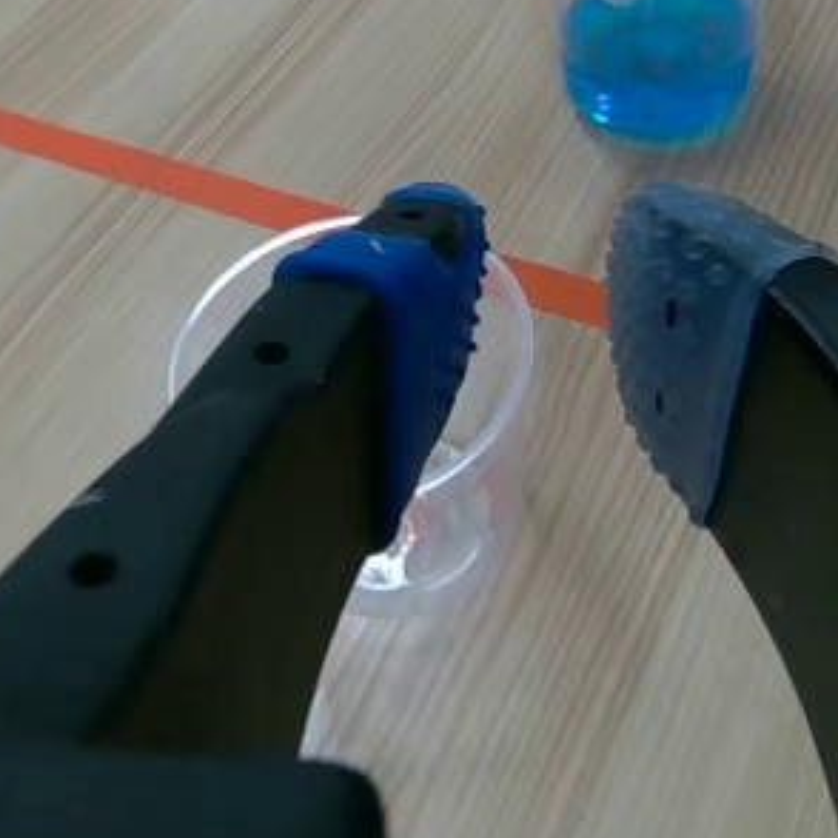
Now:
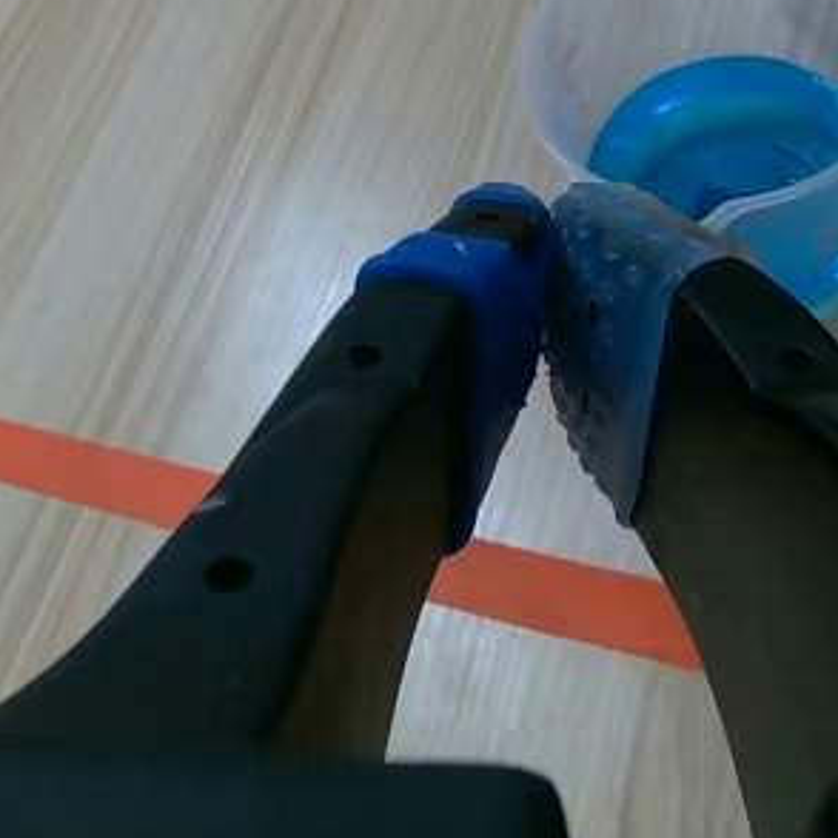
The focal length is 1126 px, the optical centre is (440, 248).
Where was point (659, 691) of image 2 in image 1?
[541, 325]
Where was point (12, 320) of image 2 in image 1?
[115, 83]
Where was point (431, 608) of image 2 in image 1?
hidden
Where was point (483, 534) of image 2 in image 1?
hidden
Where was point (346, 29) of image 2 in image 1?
out of view
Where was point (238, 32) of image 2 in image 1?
out of view
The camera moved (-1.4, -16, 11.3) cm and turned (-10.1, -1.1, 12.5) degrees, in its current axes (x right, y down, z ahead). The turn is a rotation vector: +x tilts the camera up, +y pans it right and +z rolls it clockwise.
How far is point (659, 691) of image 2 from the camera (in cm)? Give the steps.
Match in image 1: (541, 325)
Lens distortion: small
Without the rotation = (541, 325) rotated by (10.1, 1.1, -12.5) degrees = (556, 101)
Parallax in y = 101 - 691 = -590 px
Pixels from centre = 101 - 248 = -147 px
Depth = (focal length * move down - pixels from centre * move ahead) / parallax = (1126 * (-16) - (-147) * 11.3) / (-590) = (-18016 - (-1661.1)) / (-590) = -16354.9 / (-590) = 27.7 cm
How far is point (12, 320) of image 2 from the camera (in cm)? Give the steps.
Match in image 1: (115, 83)
Lens distortion: small
Without the rotation = (115, 83) rotated by (10.1, 1.1, -12.5) degrees = (76, -48)
Parallax in y = -48 - 320 = -368 px
Pixels from centre = -48 - 248 = -296 px
Depth = (focal length * move down - pixels from centre * move ahead) / parallax = (1126 * (-16) - (-296) * 11.3) / (-368) = (-18016 - (-3344.8)) / (-368) = -14671.2 / (-368) = 39.9 cm
